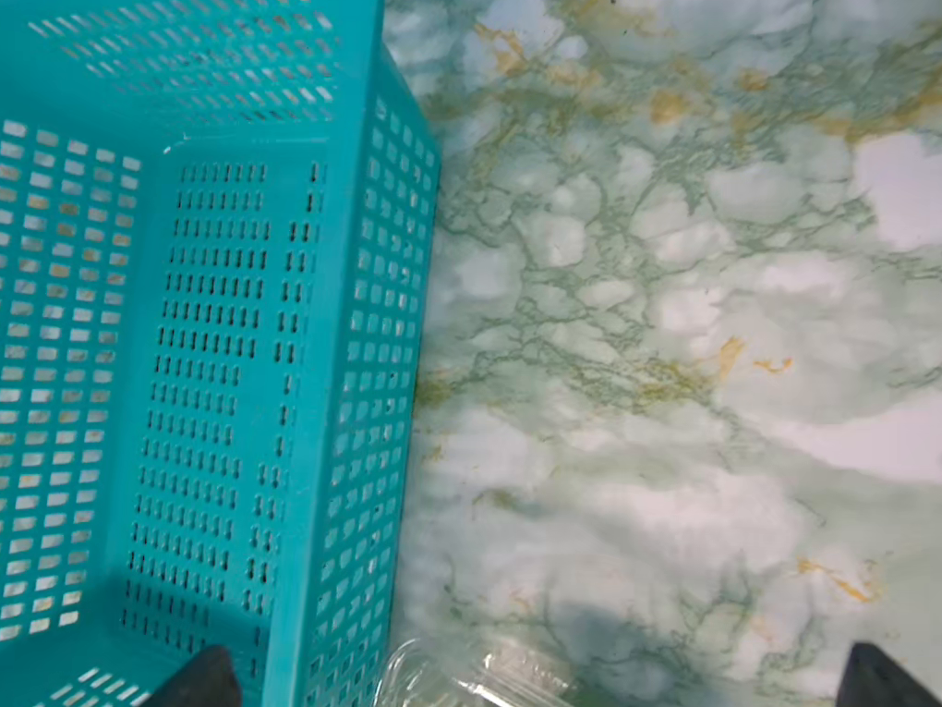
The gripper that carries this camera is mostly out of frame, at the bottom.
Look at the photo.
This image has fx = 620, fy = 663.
Input: Need the left-right offset of the teal perforated basket at (331, 322) wrt the fingertips. Measure in metres. Round it.
Output: Left by 0.06 m.
Input: Quick check: fingertips to the teal perforated basket at (331, 322), along the approach axis, how far? Measure in metres. Round it.
Output: 0.12 m.
